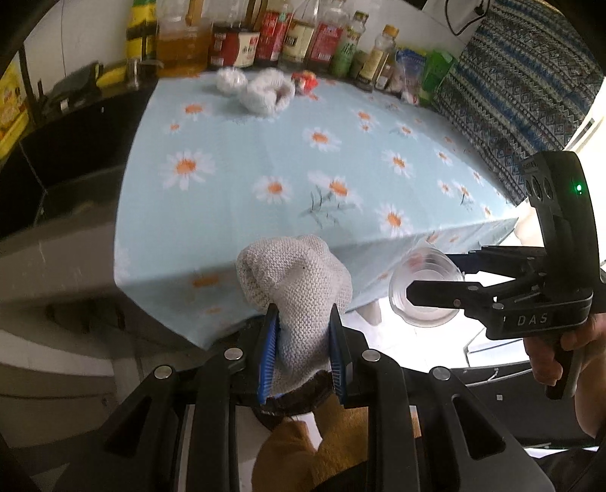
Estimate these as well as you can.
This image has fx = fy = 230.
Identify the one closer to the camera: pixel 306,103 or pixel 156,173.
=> pixel 156,173
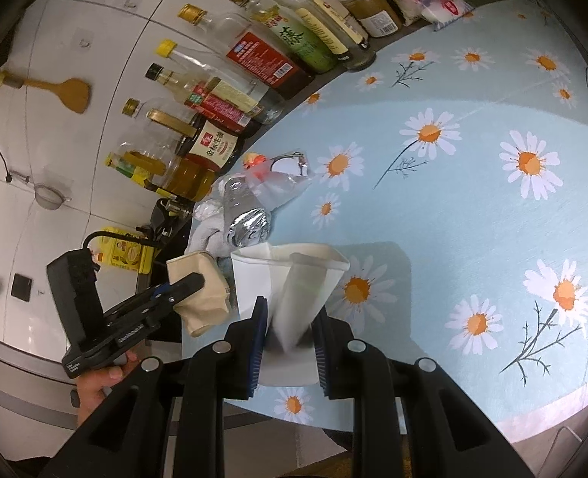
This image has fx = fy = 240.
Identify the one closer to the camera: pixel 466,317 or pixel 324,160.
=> pixel 466,317
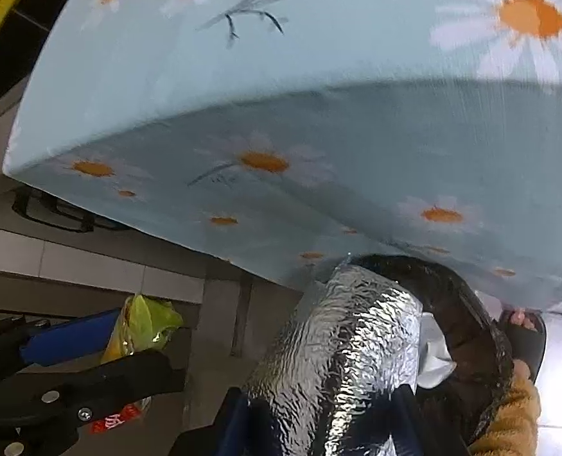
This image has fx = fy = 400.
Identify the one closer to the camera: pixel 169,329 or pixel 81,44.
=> pixel 169,329
